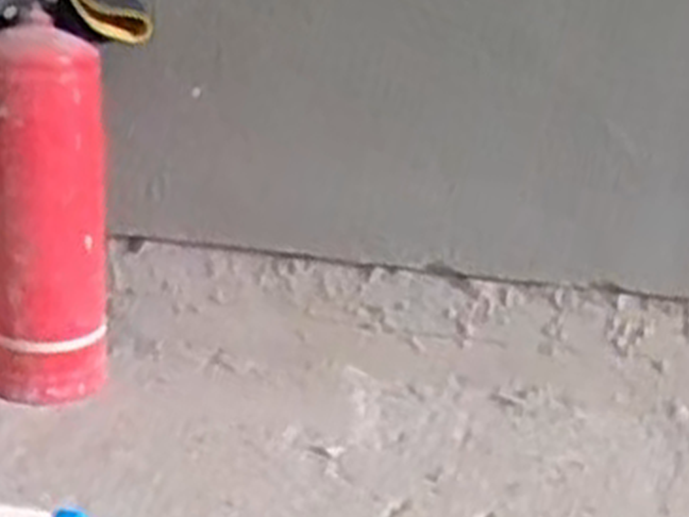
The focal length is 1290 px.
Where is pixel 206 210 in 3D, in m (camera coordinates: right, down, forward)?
(-0.159, -0.056, 1.499)

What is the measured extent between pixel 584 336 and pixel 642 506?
0.825ft

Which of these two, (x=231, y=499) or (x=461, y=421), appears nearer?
(x=231, y=499)

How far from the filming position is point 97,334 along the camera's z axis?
4.682 feet

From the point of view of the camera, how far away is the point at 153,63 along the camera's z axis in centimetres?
141.9

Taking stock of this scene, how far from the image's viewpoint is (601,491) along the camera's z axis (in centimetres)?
129.6

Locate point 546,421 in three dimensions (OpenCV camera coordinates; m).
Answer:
(0.229, 0.186, 1.451)

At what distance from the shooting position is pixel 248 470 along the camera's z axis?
129.9cm

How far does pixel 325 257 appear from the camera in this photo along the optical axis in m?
1.51

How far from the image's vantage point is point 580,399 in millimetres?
1466

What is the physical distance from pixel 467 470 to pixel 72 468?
15.82 inches

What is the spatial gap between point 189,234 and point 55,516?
1.449 ft

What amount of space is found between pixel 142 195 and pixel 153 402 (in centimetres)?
24.8

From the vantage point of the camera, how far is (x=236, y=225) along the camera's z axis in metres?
1.50

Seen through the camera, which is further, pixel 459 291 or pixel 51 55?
pixel 459 291

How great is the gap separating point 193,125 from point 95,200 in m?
0.14

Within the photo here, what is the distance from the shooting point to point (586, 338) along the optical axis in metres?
1.47

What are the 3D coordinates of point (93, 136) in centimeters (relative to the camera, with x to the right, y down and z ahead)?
(-26.5, -12.9, 137.5)

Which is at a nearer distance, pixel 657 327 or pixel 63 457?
pixel 63 457

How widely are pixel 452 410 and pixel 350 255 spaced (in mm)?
216

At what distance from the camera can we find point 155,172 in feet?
4.89
